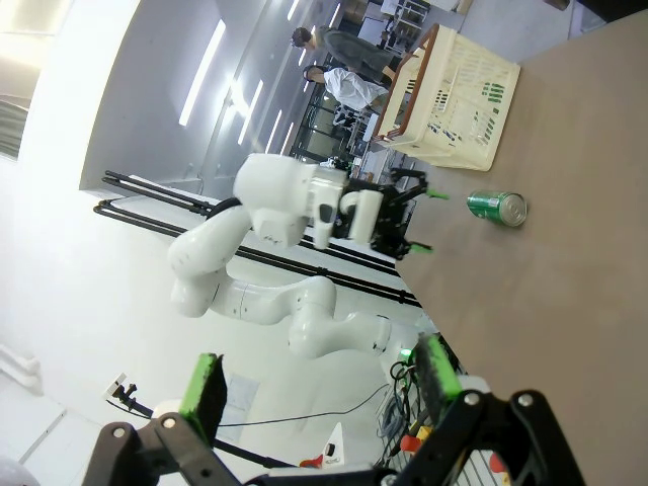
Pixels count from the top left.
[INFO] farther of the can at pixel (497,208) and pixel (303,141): pixel (303,141)
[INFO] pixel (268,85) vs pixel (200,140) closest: pixel (200,140)
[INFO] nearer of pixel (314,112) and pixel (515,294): pixel (515,294)
